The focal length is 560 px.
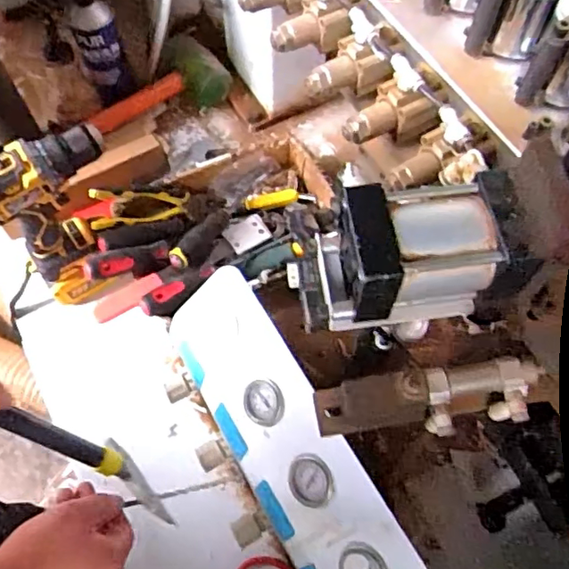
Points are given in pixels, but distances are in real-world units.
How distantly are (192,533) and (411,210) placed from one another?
0.476 metres

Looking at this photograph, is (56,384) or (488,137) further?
(56,384)

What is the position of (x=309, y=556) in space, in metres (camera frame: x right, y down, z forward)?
(0.024, 0.259, 0.536)

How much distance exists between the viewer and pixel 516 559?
0.615 meters

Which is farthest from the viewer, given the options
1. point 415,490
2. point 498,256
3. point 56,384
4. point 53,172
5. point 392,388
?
point 56,384

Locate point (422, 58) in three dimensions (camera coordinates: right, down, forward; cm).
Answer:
(13.5, -22.2, 55.4)

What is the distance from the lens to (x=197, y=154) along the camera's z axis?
87.9 cm

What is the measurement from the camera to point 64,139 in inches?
23.28

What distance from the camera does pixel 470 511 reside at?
65.8 cm

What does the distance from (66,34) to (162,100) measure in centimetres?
16.2

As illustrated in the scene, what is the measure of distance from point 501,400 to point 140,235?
505 millimetres

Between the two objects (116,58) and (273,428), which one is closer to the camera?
(273,428)

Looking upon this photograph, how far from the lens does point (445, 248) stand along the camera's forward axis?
37.6 centimetres

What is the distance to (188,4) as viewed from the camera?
90.6 cm

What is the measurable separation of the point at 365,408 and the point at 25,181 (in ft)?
1.331

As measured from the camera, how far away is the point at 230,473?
2.226 feet

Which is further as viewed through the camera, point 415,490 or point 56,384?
point 56,384

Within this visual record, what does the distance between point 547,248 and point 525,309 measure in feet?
0.227

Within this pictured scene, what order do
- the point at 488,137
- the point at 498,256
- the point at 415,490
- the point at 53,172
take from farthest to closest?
the point at 415,490 → the point at 53,172 → the point at 488,137 → the point at 498,256

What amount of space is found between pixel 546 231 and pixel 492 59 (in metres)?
0.258

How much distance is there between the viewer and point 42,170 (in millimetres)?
580

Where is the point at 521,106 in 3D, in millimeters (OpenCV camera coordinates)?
(218, -164, 521)

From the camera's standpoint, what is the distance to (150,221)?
755mm
